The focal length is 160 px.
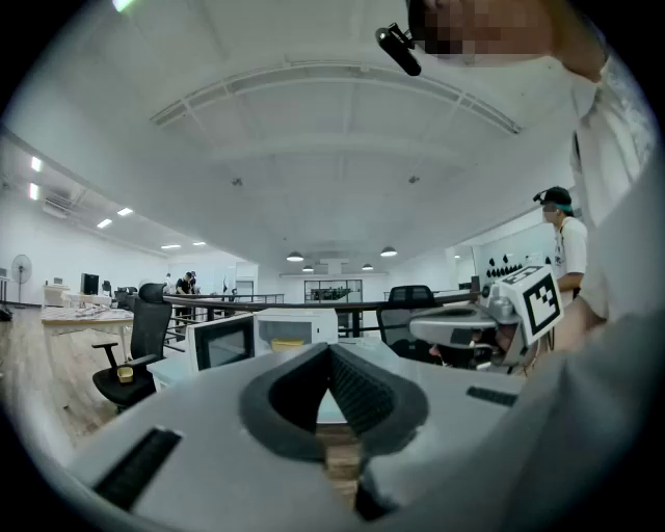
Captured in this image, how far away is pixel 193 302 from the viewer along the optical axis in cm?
125.8

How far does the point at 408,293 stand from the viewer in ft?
3.652

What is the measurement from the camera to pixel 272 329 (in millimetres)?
950

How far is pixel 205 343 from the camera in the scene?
0.423 meters

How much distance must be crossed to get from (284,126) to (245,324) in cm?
273.3

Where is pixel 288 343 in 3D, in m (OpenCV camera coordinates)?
(-0.235, 0.427, 0.788)

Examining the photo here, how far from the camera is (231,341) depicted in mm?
561

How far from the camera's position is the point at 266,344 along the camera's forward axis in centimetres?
86.9

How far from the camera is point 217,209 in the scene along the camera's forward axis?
109.22 inches

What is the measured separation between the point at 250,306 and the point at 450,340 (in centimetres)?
144.3

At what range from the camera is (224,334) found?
523mm

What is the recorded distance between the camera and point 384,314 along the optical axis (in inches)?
45.11

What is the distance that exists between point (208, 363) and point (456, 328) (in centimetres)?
70.2

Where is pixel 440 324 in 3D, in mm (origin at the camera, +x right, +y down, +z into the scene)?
(125, 69, 153)

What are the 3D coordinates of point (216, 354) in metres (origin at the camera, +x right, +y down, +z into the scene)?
(-0.435, 0.341, 0.468)
